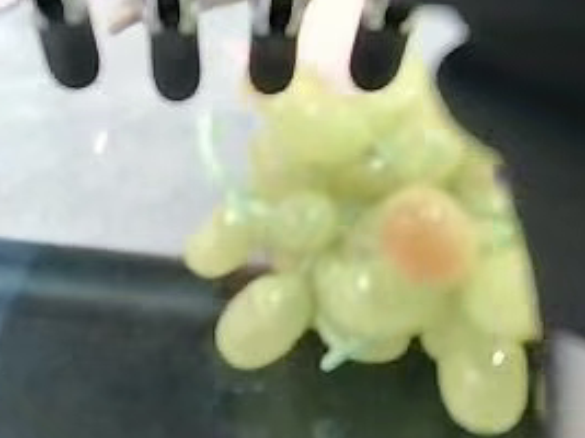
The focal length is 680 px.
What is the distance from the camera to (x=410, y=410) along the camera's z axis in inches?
7.76

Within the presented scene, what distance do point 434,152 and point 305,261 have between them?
46 mm

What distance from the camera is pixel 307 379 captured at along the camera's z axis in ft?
0.68

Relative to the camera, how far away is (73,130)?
331 millimetres

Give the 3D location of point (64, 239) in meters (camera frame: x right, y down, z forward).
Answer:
(-0.094, 0.009, 0.271)

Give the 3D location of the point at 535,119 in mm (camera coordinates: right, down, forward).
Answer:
(18, -7, 52)

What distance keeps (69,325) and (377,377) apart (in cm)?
11.0

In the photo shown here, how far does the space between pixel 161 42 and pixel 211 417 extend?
0.12 m

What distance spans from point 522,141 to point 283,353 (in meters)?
0.16

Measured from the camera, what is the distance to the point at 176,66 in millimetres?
150

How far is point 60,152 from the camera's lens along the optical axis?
0.32 m

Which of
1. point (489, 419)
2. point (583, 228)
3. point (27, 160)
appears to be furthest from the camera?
point (27, 160)

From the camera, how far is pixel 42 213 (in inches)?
11.30

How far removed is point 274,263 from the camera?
19.4 cm

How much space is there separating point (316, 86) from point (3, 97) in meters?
0.23

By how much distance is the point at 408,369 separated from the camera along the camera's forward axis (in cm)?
20.8

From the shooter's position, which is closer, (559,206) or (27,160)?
(559,206)

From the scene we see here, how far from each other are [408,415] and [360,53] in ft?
0.35

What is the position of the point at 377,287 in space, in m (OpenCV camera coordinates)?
(0.019, 0.016, 0.155)

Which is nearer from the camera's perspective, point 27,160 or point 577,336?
point 577,336

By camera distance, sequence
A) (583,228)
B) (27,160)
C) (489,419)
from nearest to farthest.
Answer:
(583,228) → (489,419) → (27,160)

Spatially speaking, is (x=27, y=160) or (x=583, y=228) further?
(x=27, y=160)

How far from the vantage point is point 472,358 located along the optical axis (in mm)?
165
